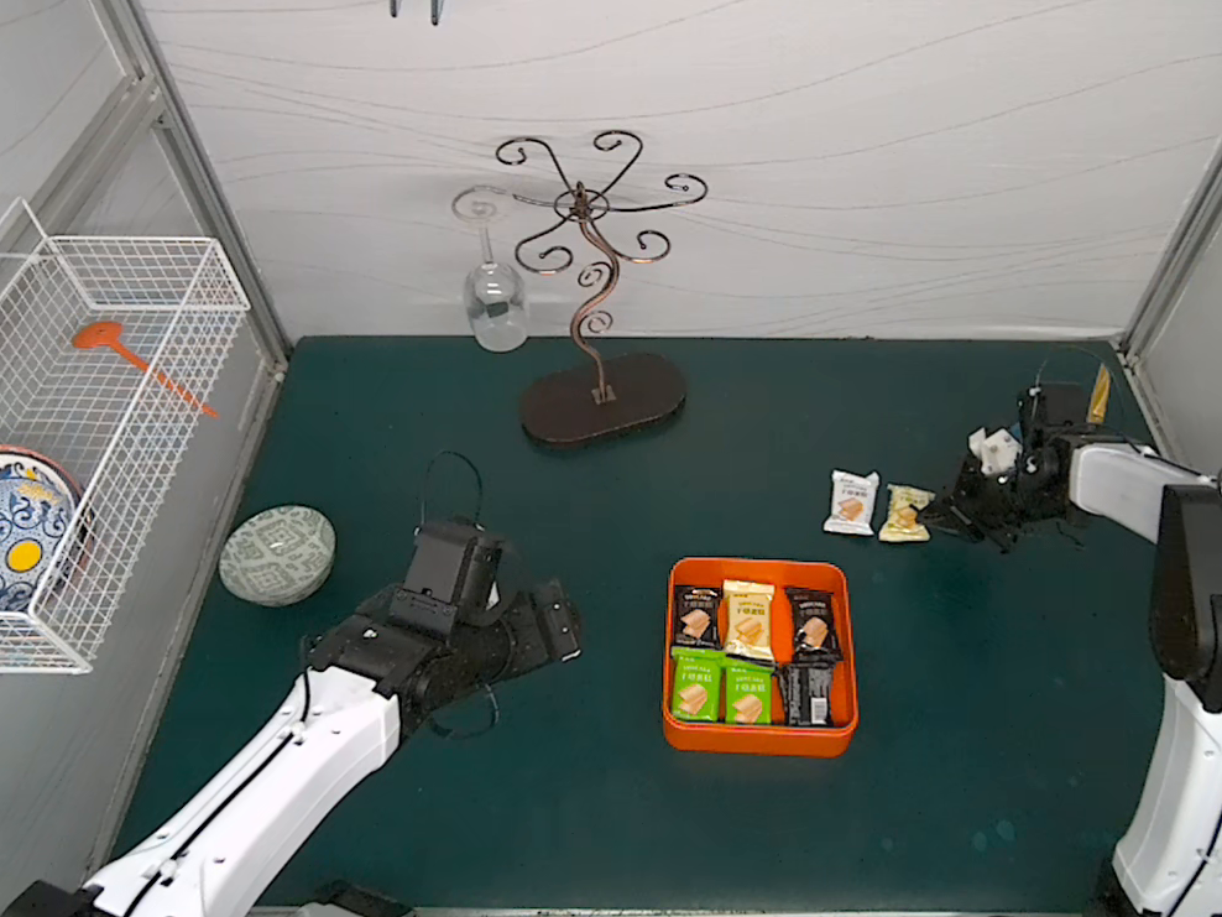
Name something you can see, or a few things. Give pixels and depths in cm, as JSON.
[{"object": "black chocolate bar packet", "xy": [808, 676], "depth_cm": 89.9}, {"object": "green patterned ceramic bowl", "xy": [272, 557], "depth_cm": 100.1}, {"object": "orange plastic spoon", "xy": [99, 333], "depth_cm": 78.8}, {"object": "orange plastic storage box", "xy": [745, 739], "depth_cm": 87.4}, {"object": "brown metal glass stand", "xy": [640, 397], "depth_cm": 116.8}]
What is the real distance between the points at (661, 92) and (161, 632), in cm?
81.1
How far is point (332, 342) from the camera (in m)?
1.252
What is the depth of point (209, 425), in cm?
74.2
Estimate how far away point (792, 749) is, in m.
0.882
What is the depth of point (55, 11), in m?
0.836
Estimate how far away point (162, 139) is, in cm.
98.7
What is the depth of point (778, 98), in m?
1.006
